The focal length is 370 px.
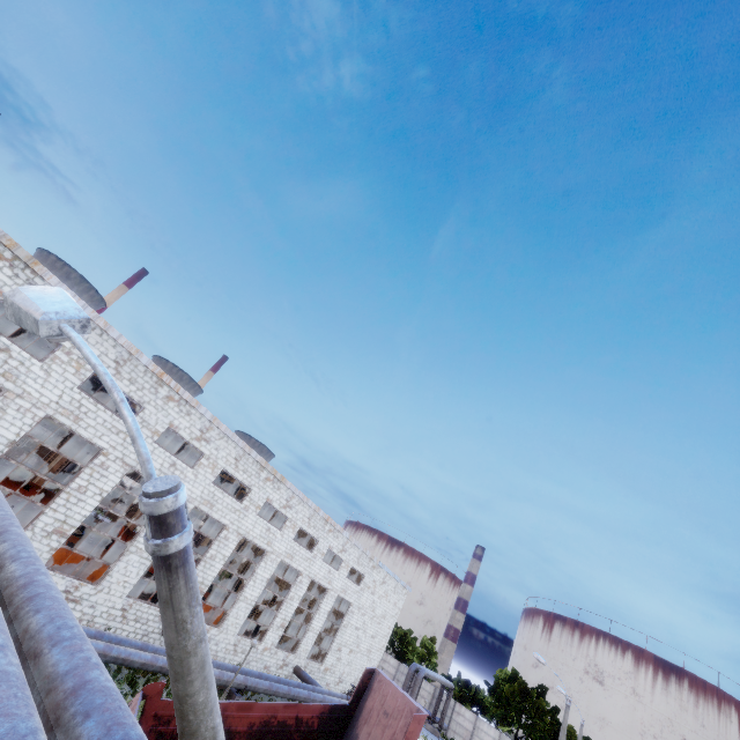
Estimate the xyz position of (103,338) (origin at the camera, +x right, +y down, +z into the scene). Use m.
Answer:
(-12.39, -1.48, 17.20)

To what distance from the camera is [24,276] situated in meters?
14.9

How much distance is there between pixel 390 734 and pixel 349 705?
2.06 m

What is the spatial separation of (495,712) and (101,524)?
5211 cm

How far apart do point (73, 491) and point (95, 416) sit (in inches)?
137

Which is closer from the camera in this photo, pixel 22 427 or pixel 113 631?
pixel 22 427

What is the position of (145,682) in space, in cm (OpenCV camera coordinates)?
(-994, 1383, 1636)

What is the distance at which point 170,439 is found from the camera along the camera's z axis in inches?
1499

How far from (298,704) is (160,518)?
490 inches

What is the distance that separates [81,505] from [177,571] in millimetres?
19682

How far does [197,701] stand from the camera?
263 centimetres

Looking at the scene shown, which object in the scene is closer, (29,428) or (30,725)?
(30,725)

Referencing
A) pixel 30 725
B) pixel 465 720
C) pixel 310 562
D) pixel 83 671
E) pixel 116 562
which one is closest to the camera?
pixel 30 725

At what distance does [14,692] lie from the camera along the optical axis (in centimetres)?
286

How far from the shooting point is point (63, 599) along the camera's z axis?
15.8 feet

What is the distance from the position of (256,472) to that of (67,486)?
1009 centimetres

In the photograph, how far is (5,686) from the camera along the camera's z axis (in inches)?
113

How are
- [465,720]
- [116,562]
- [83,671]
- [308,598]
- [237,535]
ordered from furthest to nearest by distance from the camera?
[465,720], [308,598], [237,535], [116,562], [83,671]

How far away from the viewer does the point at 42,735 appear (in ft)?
8.66

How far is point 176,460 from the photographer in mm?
20406

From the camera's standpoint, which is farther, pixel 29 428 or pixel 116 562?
pixel 116 562

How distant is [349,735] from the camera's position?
1100 cm

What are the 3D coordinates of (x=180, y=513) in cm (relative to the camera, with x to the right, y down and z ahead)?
(-125, 95, 244)
